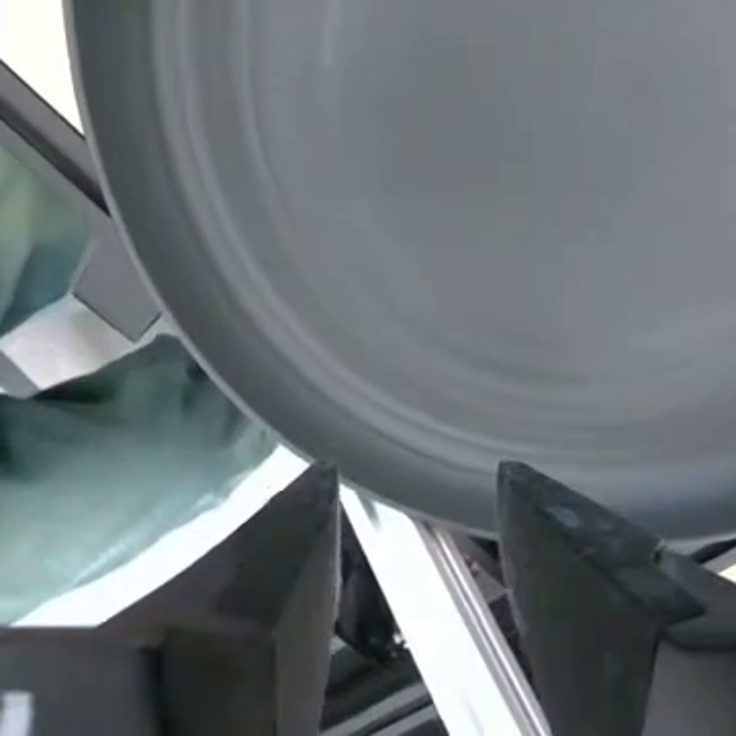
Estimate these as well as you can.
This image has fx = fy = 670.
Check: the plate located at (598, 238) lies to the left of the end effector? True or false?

False.

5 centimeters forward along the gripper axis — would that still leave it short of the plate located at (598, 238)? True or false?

True.

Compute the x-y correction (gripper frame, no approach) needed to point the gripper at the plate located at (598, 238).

5.6 centimeters to the right, then 2.5 centimeters up.

